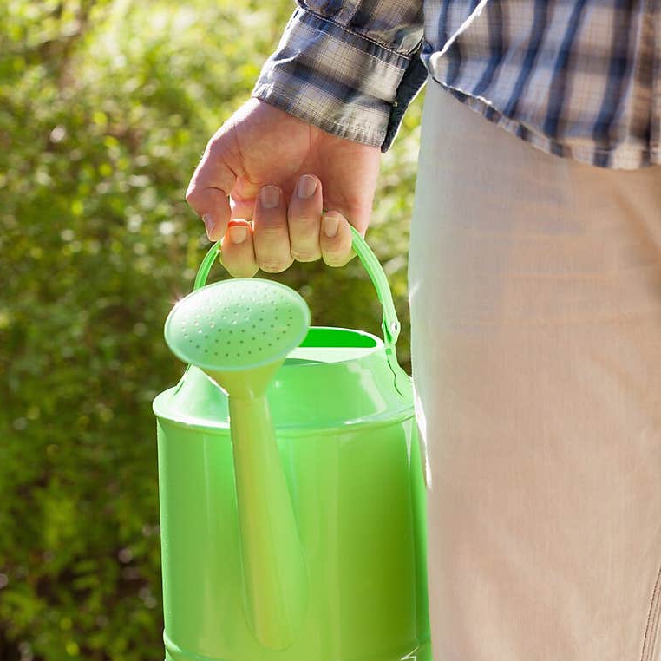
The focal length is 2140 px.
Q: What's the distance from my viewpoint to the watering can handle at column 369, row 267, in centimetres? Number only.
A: 143.3
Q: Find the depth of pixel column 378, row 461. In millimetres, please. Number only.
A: 1362
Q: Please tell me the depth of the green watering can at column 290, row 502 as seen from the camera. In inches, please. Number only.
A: 52.4
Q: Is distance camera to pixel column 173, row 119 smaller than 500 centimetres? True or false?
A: true
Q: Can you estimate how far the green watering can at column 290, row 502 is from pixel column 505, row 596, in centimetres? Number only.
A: 17.5
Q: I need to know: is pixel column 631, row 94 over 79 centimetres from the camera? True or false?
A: true
